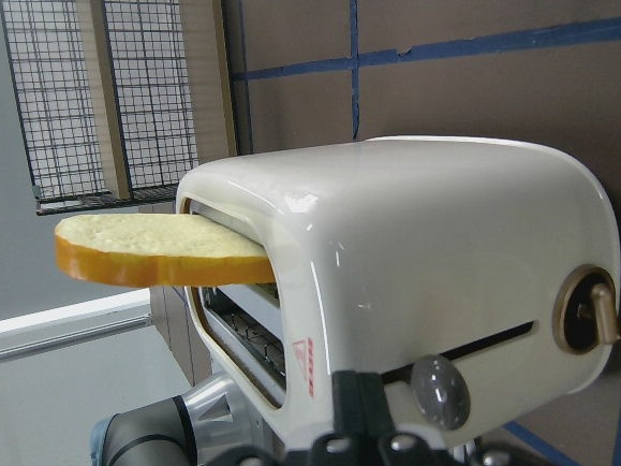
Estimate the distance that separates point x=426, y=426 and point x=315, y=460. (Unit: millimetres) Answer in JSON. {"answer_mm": 75}
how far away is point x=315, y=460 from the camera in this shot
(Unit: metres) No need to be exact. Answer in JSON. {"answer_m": 0.11}
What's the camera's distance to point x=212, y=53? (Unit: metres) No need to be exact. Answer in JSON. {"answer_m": 0.64}
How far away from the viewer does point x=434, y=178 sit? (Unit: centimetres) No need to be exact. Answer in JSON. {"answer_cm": 20}
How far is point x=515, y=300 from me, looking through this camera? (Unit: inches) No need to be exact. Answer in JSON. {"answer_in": 8}
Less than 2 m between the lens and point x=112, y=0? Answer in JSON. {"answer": true}
